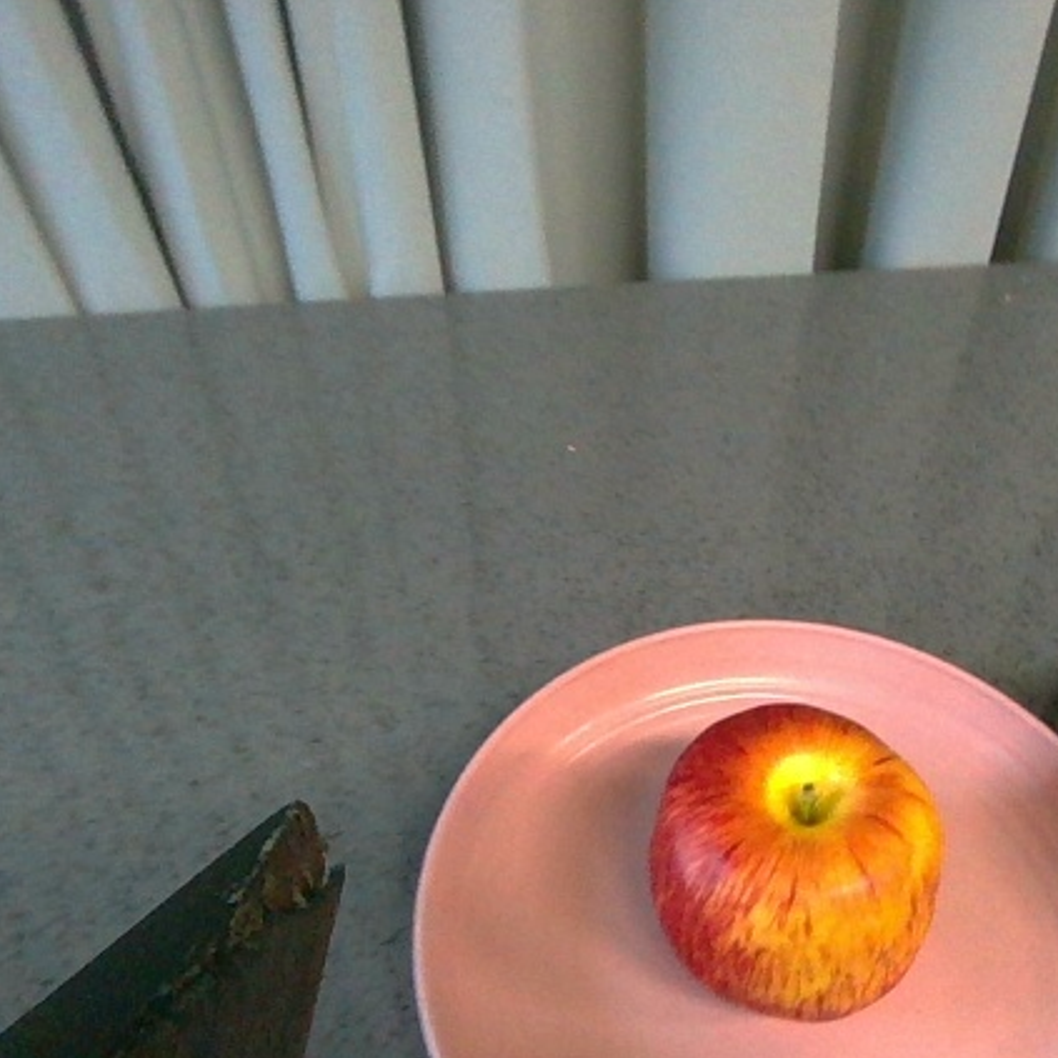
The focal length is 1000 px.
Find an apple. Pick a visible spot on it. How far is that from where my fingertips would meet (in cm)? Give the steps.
Where the fingertips would meet: pixel (721, 817), depth ~ 10.2 cm
Apple: pixel (799, 859), depth ~ 22.0 cm
Ahead = object depth - fingertip depth = 22.0 - 10.2 = 11.8 cm
Right of the fingertips ~ 2.7 cm
Down from the fingertips ~ 3.4 cm
Distance = sqrt(ahead**2 + right**2 + down**2) = sqrt(11.8**2 + 2.7**2 + 3.4**2) = 12.6 cm
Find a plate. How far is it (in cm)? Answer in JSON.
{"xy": [561, 1044], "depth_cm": 24.9}
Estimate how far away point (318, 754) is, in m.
0.32
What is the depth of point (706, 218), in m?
0.55
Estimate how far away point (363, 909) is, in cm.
28.2
